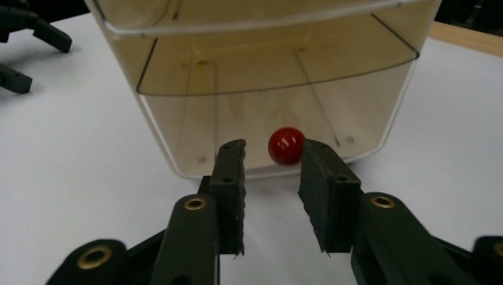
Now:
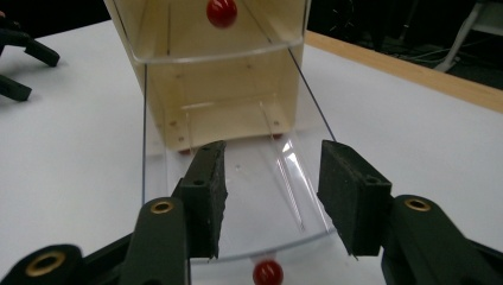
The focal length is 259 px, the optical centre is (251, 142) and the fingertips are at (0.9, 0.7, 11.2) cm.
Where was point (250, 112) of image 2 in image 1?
[309, 118]
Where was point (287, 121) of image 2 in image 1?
[368, 138]
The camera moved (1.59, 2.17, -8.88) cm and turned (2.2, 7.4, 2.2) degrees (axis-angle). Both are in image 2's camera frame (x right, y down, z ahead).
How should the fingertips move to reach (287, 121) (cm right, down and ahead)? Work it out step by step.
Match in image 1: (368, 138)
Lens distortion: small
Without the rotation = (368, 138) rotated by (-2.2, -7.4, -2.2) degrees = (330, 144)
Disparity in x = 330 - 287 = 43 px
Pixels from centre = 330 - 251 = 79 px
Depth = (focal length * move right - pixels from centre * move ahead) / disparity = (259 * 1.59 - 79 * (-8.88)) / 43 = (411.81 - (-701.52)) / 43 = 1113.33 / 43 = 25.9 cm
Right of the camera = (x - centre x) * depth / focal length = (287 - 251) * 25.9 / 259 = 3.6 cm
Down from the camera = (y - centre y) * depth / focal length = (121 - 142) * 25.9 / 259 = -2.1 cm
Offset = (right, down, depth) - fingertips = (3.6, -2.1, 25.9) - (0.9, 0.7, 11.2) = (2.7, -2.8, 14.7) cm
Is that point where the fingertips would close? no
